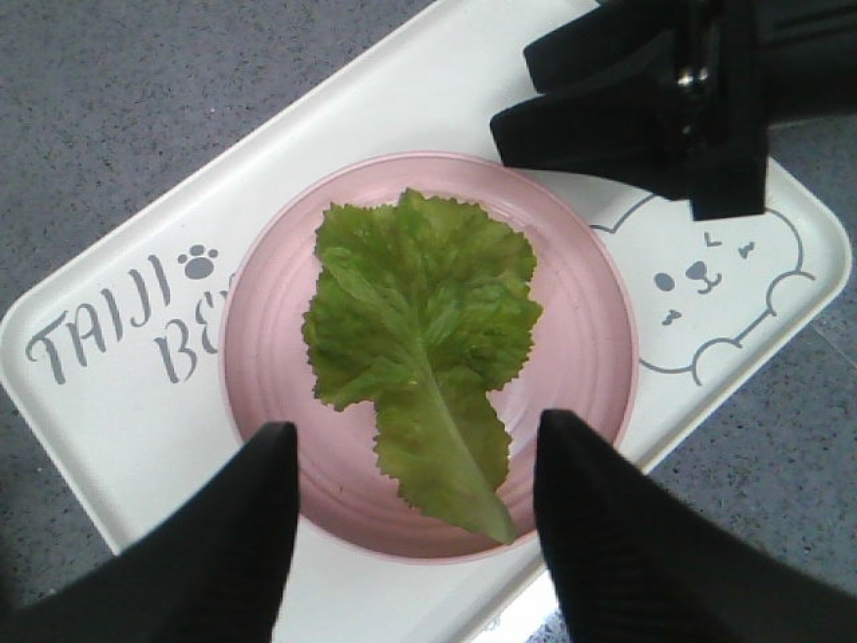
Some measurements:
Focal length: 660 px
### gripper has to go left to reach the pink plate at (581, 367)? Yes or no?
no

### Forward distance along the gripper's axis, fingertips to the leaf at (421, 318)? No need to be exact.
20 cm

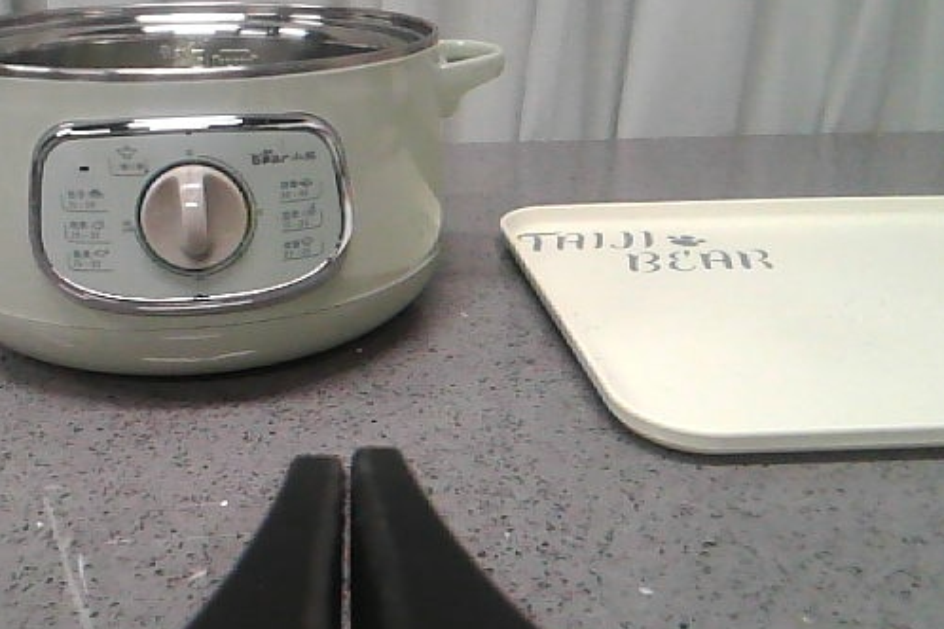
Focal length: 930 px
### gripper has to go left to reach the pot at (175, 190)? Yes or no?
yes

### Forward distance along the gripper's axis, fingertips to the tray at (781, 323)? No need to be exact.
30 cm

